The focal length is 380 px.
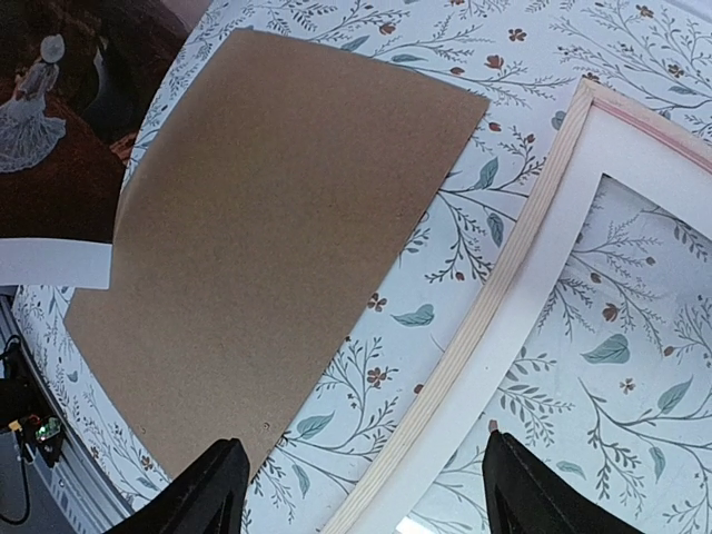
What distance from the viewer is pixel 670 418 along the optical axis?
0.18 metres

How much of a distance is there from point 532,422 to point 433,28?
321 millimetres

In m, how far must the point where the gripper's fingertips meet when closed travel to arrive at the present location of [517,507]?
0.04

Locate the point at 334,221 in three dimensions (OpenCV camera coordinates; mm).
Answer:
(-17, -31, 273)

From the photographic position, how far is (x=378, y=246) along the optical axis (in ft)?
0.85

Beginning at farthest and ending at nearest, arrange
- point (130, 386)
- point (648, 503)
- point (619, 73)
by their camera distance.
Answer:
point (130, 386) > point (619, 73) > point (648, 503)

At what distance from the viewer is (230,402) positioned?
0.27 metres

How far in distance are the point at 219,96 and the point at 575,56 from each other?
33.3 centimetres

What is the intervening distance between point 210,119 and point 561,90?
1.040 feet

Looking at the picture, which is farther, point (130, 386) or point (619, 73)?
point (130, 386)

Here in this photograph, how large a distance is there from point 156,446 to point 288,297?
19.1 centimetres

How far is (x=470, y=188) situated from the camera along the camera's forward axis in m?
0.25

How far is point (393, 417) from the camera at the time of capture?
23.4 centimetres

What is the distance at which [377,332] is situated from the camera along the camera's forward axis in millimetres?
250

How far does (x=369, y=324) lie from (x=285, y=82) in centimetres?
23.0

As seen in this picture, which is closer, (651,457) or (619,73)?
(651,457)

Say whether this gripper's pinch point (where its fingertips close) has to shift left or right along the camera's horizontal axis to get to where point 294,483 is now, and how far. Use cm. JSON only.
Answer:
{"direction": "left", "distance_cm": 4.8}

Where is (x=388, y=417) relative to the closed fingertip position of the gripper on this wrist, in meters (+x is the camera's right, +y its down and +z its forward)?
(0.019, 0.047, 0.142)

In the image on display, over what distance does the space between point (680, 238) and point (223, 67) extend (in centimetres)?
44.3

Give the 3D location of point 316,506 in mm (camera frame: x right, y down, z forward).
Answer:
(-30, 174, 235)

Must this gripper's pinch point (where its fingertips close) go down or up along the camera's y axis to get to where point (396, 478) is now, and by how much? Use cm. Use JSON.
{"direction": "down", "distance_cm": 8.9}

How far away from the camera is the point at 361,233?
26.5 cm

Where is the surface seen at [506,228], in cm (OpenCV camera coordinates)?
(9.8, -2.4, 23.7)

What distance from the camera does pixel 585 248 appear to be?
218mm

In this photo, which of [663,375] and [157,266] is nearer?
[663,375]

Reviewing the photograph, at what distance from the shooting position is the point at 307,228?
0.28 meters

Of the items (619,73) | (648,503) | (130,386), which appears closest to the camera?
(648,503)
